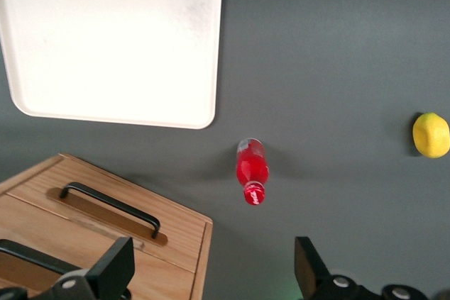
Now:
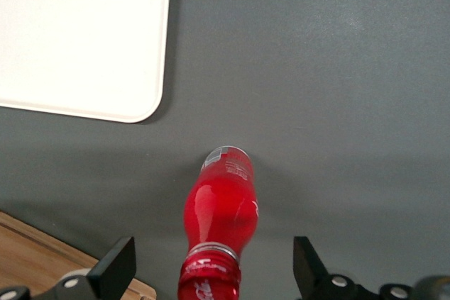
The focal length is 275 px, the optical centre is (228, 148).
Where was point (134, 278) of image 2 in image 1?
[200, 212]
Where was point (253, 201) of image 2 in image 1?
[266, 166]
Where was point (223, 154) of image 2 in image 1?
[249, 144]
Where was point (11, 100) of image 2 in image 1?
[130, 119]
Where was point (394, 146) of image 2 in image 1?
[341, 133]
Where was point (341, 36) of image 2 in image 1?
[308, 77]
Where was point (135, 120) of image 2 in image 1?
[200, 127]
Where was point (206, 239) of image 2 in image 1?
[250, 180]
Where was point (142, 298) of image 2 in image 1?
[206, 222]
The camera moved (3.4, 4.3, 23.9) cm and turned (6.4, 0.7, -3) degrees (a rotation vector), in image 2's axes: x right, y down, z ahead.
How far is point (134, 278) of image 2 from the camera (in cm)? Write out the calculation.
Same point in image 1: (200, 212)
Lens distortion: small
Without the rotation = (200, 212) rotated by (-6.4, -0.7, 3) degrees = (191, 244)
Shift in x = 191 - 134 = 57 px
Pixels from centre = 191 - 228 = -37 px
Depth = (focal length * move right - pixels from centre * move ahead) / shift = (275 * 3.4 - (-37) * 23.9) / 57 = (935 - (-884.3)) / 57 = 1819.3 / 57 = 31.9 cm
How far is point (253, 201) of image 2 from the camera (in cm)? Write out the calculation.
Same point in image 1: (266, 166)
Lens distortion: small
Without the rotation = (266, 166) rotated by (-6.4, -0.7, 3) degrees = (261, 199)
Shift in x = 261 - 253 = 8 px, too small to triangulate
Depth ≈ 17.9 cm
